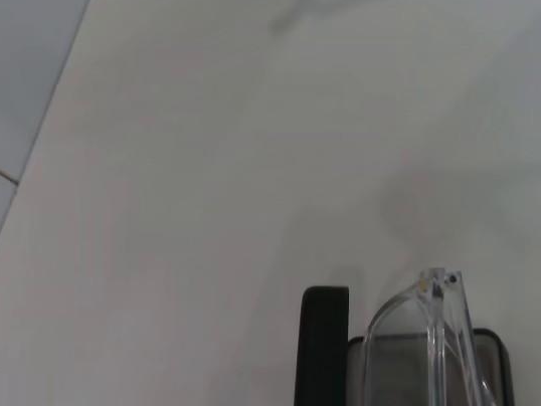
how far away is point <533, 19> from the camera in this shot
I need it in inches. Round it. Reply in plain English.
Looks like 12 inches.
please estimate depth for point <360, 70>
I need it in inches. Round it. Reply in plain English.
Close to 14 inches.
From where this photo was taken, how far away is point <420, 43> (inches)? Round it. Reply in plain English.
About 13 inches.
